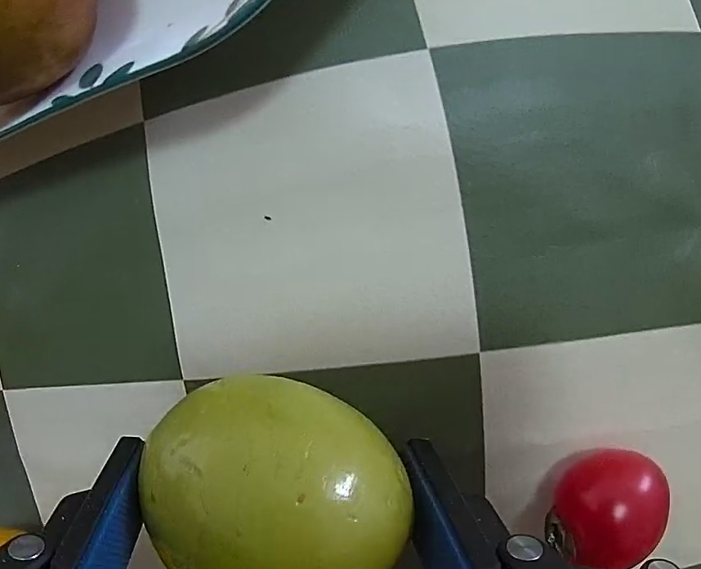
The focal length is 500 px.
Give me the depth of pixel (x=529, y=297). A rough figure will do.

12 cm or so.

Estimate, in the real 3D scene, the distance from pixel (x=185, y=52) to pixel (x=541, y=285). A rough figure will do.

approx 10 cm

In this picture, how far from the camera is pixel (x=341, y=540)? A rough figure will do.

8 cm from the camera.

